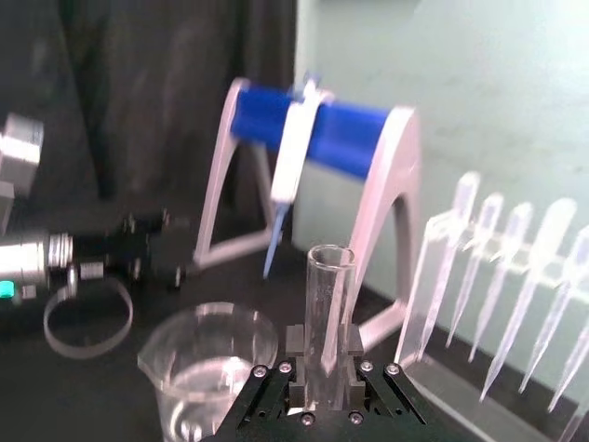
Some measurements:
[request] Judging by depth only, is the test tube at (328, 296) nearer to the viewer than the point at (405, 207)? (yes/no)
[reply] yes
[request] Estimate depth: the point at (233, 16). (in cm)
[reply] 79.9 cm
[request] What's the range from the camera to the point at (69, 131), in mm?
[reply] 689 mm
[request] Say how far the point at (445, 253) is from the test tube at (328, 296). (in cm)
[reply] 24.4 cm
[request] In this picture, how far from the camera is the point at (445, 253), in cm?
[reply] 34.0 cm
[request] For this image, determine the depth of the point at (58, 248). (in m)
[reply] 0.370 m
